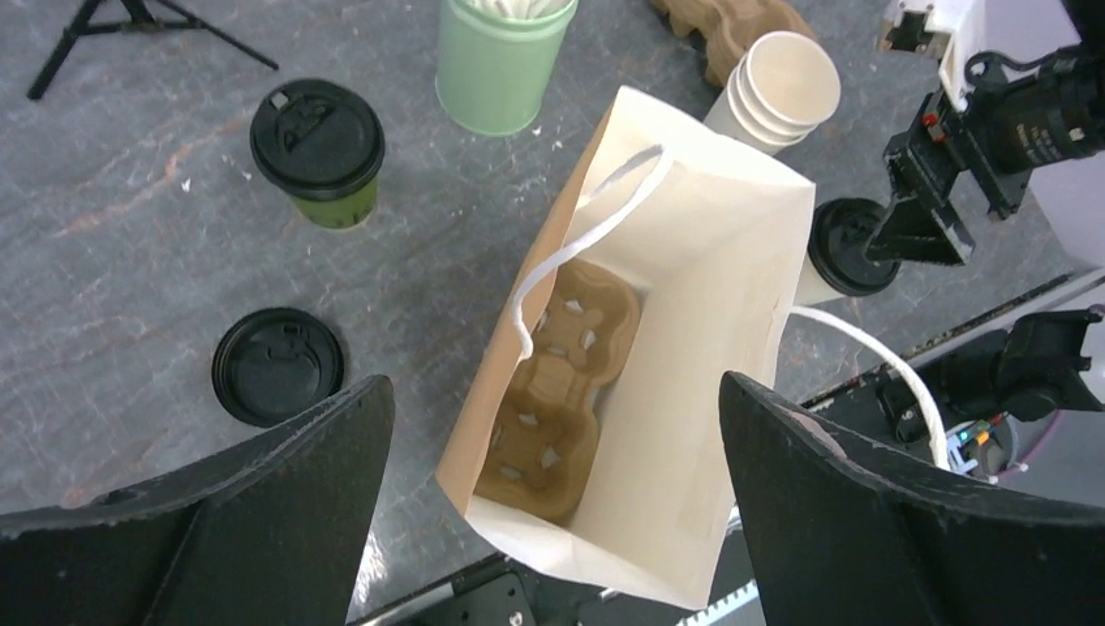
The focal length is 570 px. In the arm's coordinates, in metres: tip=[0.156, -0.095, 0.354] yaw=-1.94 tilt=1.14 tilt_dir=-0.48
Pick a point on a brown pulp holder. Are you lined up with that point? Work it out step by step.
Brown pulp holder: at (534, 472)
Spot straight below the gripper: (465, 434)
Error right in the image: about 0.058 m
Error up in the image: about -0.032 m
Image right, in the arm's axes = (cos(yaw), sin(yaw)) = (cos(-1.94), sin(-1.94)) = (-0.361, -0.933)
Image up, in the arm's axes = (-sin(yaw), cos(yaw)) = (0.933, -0.361)
Move = error right * image right + error up * image up = 0.058 * (-0.361, -0.933) + (-0.032) * (0.933, -0.361) = (-0.051, -0.043) m
Target = tip + move = (0.156, -0.095) + (-0.051, -0.043) = (0.105, -0.138) m
Distance to move = sqrt((-0.051)^2 + (-0.043)^2) = 0.067 m
Lined up (within 0.02 m)? 0.067 >= 0.02, so no
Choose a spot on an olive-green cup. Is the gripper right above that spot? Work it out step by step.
Olive-green cup: at (315, 131)
Spot straight below the gripper: (465, 434)
Error right in the image: about -0.117 m
Error up in the image: about 0.202 m
Image right, in the arm's axes = (cos(yaw), sin(yaw)) = (cos(-1.94), sin(-1.94)) = (-0.361, -0.933)
Image up, in the arm's axes = (-sin(yaw), cos(yaw)) = (0.933, -0.361)
Move = error right * image right + error up * image up = -0.117 * (-0.361, -0.933) + 0.202 * (0.933, -0.361) = (0.231, 0.036) m
Target = tip + move = (0.156, -0.095) + (0.231, 0.036) = (0.387, -0.059) m
Distance to move = sqrt(0.231^2 + 0.036^2) = 0.234 m
Lined up (within 0.02 m)? 0.234 >= 0.02, so no
